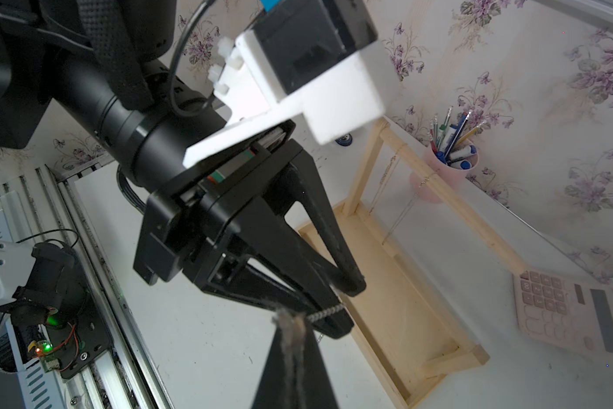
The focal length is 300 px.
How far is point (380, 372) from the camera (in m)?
0.439
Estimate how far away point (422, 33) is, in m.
0.643
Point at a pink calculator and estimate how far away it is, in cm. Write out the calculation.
Location: (568, 312)
Edge pixels: (562, 347), (579, 281)
Span in the image = sqrt((579 - 562)**2 + (347 - 281)**2) = 68 px
Physical span ~ 12.1 cm
Depth = focal length * physical span / span in the image = 300 * 12.1 / 68 = 53.4 cm
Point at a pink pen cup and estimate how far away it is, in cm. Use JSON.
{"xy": [457, 173], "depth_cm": 56.2}
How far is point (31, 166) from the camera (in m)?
0.625
